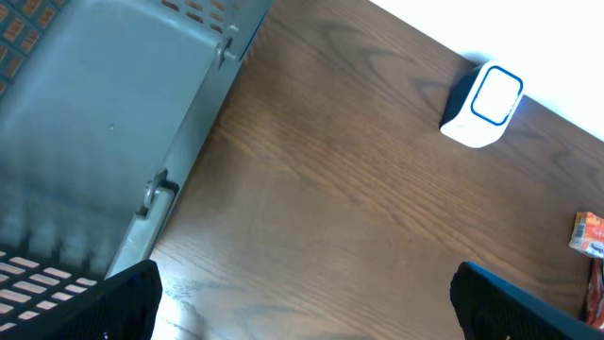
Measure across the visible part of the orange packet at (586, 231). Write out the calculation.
Real span ~ 8.0 cm
Endpoints: (586, 212), (586, 254)
Span in the image = 254 - 212 = 42 px
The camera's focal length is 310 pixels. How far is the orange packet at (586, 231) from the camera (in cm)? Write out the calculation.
Depth = focal length * real span / span in the image = 310 * 8.0 / 42 = 59.0 cm
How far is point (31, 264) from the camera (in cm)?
38.3
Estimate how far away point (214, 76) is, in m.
0.302
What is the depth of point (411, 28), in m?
0.585
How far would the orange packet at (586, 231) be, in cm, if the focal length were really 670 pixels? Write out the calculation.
Depth = focal length * real span / span in the image = 670 * 8.0 / 42 = 127.6 cm
